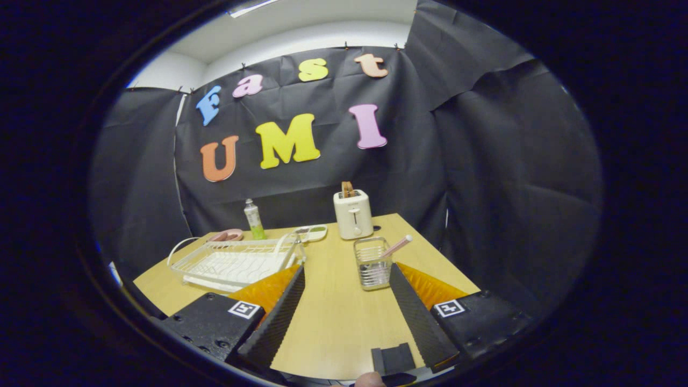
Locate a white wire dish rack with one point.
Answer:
(234, 263)

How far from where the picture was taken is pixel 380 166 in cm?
88.6

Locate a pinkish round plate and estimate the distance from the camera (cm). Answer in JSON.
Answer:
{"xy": [227, 235], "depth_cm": 74.4}

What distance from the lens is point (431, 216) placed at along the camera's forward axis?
936 mm

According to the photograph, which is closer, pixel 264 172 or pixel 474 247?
pixel 474 247

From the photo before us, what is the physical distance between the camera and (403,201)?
92.5 centimetres

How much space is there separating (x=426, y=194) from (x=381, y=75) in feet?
2.805

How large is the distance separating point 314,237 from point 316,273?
25.6cm

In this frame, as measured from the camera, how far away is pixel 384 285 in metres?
0.300

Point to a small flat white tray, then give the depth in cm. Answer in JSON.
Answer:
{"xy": [312, 233], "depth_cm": 69.9}

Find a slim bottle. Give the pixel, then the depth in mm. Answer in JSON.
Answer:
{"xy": [253, 219], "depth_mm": 662}

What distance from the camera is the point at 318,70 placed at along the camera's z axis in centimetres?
74.7

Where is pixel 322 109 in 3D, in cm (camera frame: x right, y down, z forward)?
(-14.4, -54.8, 81.8)

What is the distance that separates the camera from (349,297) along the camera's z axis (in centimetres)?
28.8

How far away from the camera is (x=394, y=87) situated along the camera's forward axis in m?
0.759

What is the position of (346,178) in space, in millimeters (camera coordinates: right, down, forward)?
(-15, -117, 895)

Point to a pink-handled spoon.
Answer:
(395, 246)

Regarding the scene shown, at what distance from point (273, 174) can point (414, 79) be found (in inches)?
40.87

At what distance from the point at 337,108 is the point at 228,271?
3.213 ft

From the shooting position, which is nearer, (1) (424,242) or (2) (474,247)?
(1) (424,242)

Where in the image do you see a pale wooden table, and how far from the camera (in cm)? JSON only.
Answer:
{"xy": [333, 317], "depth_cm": 23.1}

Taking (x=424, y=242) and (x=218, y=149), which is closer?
(x=424, y=242)

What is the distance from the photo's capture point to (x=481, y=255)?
0.580 m
